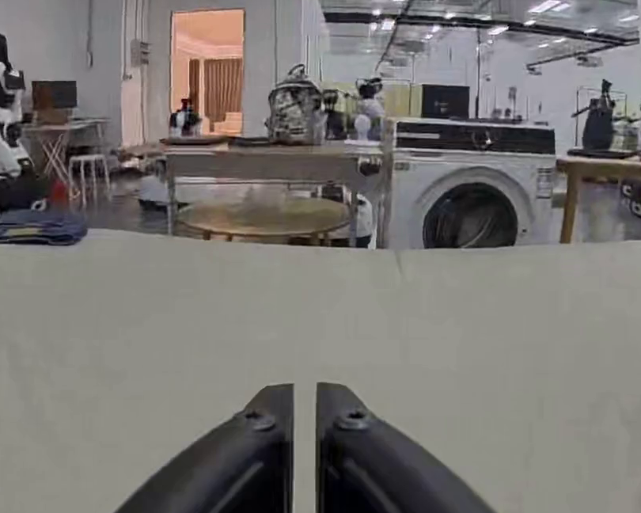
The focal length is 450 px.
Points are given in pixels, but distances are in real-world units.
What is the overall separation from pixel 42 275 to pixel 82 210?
3.383 metres

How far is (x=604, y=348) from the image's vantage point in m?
0.569

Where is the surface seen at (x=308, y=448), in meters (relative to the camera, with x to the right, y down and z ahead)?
(-0.010, 0.187, 0.417)

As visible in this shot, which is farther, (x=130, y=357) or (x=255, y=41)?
(x=255, y=41)

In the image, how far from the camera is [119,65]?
5.371 m

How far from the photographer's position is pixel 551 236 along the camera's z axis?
1534 mm

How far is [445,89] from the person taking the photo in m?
7.634

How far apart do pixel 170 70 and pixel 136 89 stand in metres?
0.616

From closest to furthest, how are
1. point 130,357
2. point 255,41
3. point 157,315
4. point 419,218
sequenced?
point 130,357 < point 157,315 < point 419,218 < point 255,41

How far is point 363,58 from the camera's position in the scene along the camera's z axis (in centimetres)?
795.6

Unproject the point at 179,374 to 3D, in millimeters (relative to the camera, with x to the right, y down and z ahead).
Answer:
(-166, 145, 514)

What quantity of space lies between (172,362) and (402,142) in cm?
114.2

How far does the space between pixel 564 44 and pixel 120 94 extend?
7937 millimetres

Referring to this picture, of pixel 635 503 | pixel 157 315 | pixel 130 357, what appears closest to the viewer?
pixel 635 503

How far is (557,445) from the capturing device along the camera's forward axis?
40.4 centimetres

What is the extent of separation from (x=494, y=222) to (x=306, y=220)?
748mm

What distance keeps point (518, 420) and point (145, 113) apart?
678.5 centimetres

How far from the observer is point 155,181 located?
3.629m

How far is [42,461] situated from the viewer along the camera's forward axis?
34.1 centimetres

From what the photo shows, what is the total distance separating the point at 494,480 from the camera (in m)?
0.371

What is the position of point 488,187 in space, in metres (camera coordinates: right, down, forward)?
(0.588, -0.228, 1.491)

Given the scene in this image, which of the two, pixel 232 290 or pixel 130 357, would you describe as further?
pixel 232 290

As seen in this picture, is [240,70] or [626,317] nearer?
[626,317]
